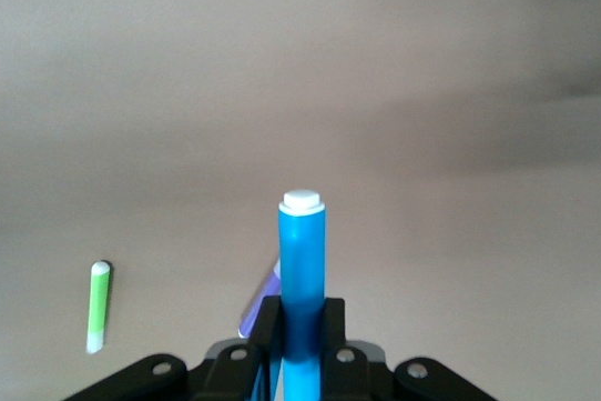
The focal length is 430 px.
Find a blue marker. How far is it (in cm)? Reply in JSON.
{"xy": [303, 216], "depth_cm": 13.7}
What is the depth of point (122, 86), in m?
0.324
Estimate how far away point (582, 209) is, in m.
0.322
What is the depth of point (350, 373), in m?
0.110
